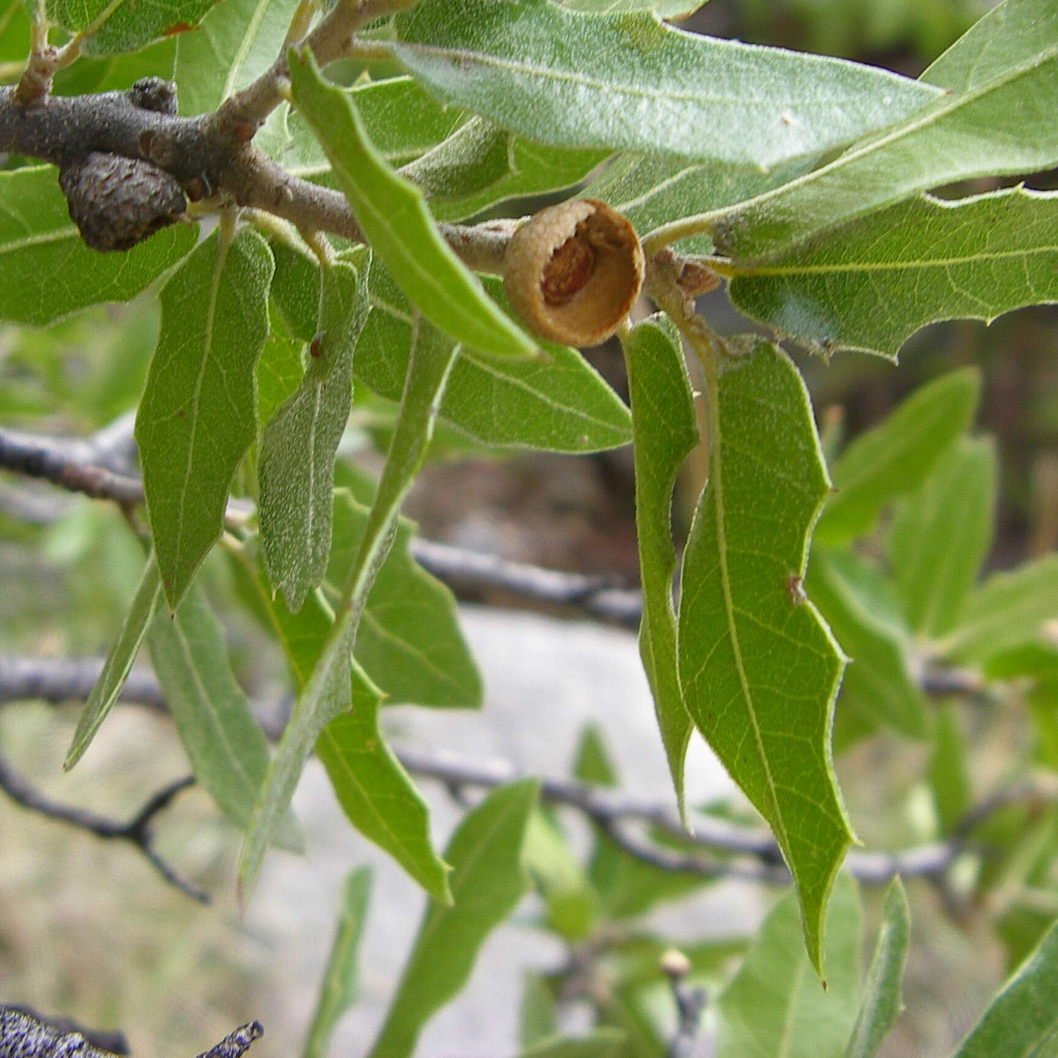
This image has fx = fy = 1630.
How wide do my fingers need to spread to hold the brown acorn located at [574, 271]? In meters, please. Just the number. 0.012
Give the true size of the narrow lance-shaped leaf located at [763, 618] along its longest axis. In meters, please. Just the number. 0.053
